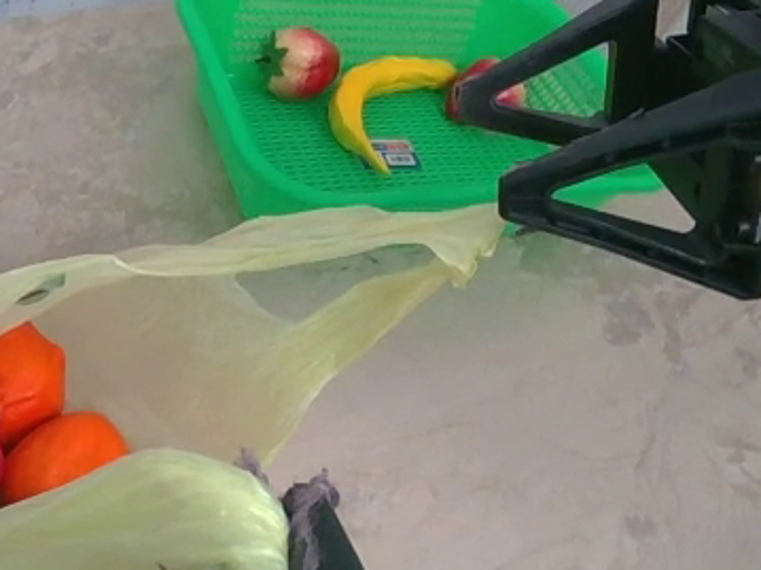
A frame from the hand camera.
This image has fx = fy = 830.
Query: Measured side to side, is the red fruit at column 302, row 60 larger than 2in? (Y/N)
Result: Y
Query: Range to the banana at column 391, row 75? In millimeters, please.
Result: The camera is 726mm from the banana at column 391, row 75.
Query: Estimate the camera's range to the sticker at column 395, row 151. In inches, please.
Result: Depth: 27.5in.
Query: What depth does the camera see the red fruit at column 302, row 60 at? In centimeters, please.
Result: Approximately 67.2cm.
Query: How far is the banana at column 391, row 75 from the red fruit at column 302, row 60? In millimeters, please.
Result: Approximately 97mm.
